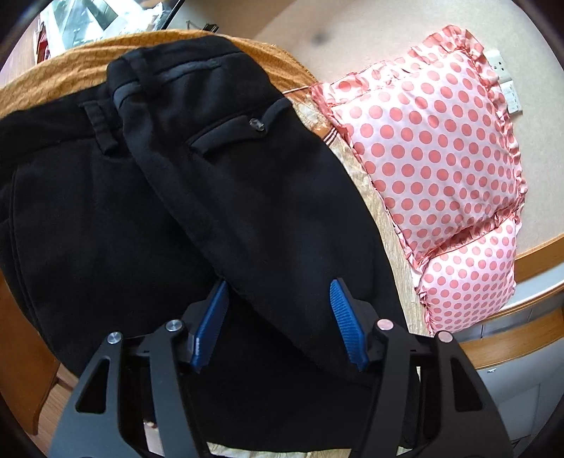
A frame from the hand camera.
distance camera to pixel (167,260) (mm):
96
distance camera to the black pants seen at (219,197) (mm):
117
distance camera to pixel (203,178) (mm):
114
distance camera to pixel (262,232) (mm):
132
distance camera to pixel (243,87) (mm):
149
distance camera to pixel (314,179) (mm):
192
